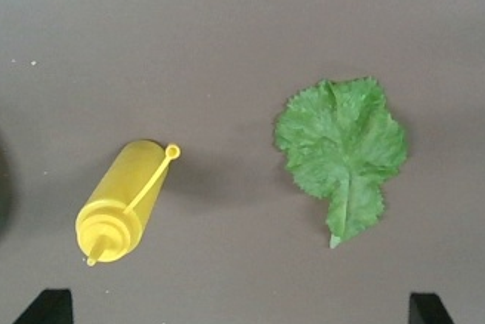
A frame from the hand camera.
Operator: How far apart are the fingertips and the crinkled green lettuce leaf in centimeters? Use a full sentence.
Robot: The distance separating the crinkled green lettuce leaf from the fingertips is 38.0cm.
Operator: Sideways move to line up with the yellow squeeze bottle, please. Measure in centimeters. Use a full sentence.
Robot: Measured left/right from the fingertips, the yellow squeeze bottle sits 10.7cm left.
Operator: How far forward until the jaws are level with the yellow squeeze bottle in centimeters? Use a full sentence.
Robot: The axial distance from the jaws to the yellow squeeze bottle is 23.7cm.
